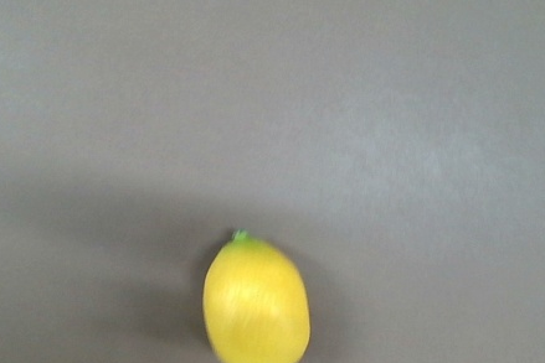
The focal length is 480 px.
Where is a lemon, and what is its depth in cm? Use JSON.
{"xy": [257, 317], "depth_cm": 26.6}
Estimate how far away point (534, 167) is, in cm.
28.8
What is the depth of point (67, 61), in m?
0.296
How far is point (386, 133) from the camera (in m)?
0.292
